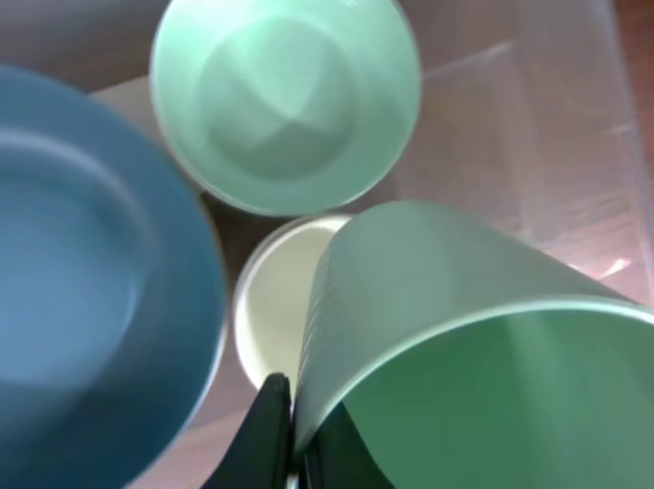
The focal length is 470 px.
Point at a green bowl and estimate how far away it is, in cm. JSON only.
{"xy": [287, 70], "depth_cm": 25.7}
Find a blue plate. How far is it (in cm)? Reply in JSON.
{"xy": [36, 291], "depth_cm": 23.9}
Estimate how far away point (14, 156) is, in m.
0.219
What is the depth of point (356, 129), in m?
0.257
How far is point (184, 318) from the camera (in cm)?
23.3
